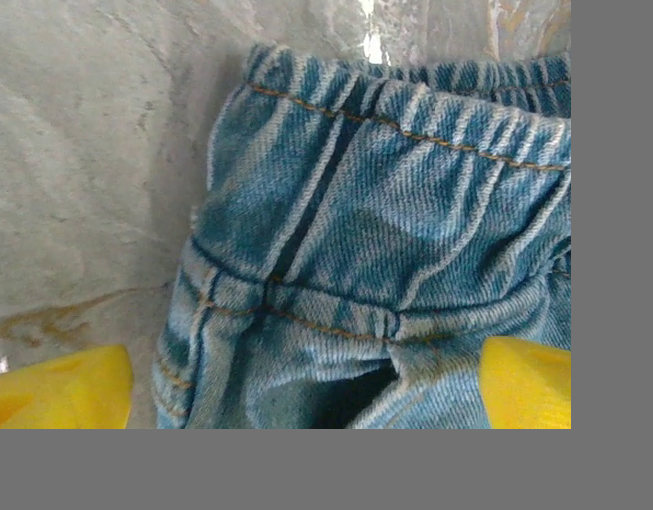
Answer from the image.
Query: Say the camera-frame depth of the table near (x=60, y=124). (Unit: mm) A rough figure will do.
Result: 92 millimetres.
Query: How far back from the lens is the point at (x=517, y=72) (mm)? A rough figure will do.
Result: 128 millimetres.
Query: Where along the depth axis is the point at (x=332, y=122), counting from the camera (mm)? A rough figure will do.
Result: 104 millimetres.
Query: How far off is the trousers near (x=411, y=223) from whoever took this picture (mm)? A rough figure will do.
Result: 109 millimetres.
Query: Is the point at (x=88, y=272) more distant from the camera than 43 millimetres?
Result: Yep.
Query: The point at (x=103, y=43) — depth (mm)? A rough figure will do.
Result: 92 millimetres.
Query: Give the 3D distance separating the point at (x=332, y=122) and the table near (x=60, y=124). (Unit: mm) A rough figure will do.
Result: 61 millimetres.
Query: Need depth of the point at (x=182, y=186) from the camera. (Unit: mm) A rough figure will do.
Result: 104 millimetres.
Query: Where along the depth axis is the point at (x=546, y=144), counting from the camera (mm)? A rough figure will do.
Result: 114 millimetres.
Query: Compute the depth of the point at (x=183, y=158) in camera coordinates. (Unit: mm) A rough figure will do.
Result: 102 millimetres.
